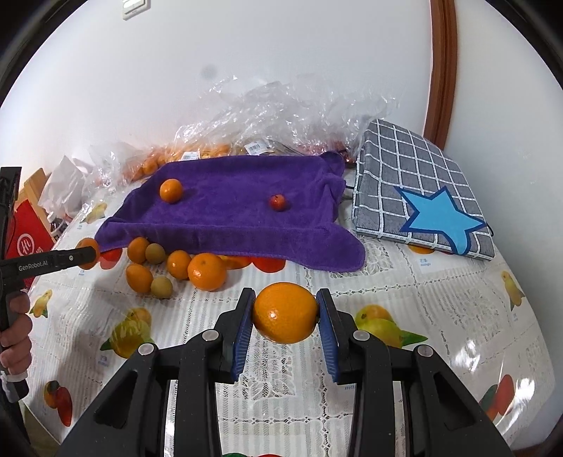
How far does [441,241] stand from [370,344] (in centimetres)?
23.7

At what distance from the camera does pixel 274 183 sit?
365mm

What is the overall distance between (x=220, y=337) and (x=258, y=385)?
0.353 feet

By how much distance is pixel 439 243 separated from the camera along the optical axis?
22.9 centimetres

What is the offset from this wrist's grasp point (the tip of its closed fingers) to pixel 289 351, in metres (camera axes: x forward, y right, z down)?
(0.039, 0.003, 0.060)

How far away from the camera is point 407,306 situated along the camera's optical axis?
191 millimetres

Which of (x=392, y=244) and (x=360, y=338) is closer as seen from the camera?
(x=360, y=338)

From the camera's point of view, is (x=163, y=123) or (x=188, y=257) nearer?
(x=188, y=257)

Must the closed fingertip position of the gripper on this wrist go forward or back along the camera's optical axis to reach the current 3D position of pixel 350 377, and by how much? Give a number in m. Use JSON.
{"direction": "back", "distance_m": 0.067}

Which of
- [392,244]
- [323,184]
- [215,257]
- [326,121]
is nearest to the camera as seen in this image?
[215,257]

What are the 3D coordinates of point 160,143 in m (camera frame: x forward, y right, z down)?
(0.501, -0.354, -0.270)

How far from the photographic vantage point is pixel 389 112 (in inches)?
14.39

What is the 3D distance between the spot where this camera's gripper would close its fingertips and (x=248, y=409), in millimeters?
101

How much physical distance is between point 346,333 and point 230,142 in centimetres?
47.8

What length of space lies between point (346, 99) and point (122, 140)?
632mm

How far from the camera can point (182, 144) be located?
1.481 ft

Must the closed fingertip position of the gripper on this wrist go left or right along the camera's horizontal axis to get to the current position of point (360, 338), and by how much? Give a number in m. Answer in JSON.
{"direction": "right", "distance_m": 0.028}

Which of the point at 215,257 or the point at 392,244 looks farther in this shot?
the point at 392,244

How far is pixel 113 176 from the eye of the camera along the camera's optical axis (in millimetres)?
373

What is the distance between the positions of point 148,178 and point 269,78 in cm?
38.0

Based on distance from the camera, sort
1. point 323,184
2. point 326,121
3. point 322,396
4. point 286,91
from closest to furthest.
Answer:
point 322,396 < point 323,184 < point 286,91 < point 326,121

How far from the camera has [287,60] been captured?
39.0cm

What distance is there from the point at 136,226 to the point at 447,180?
0.523m

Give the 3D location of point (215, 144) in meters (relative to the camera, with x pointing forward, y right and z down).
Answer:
(0.444, -0.157, -0.214)

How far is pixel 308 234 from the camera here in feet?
0.735

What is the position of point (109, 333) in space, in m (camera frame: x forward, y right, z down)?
(0.166, -0.195, 0.106)

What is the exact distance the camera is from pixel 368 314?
19.2cm
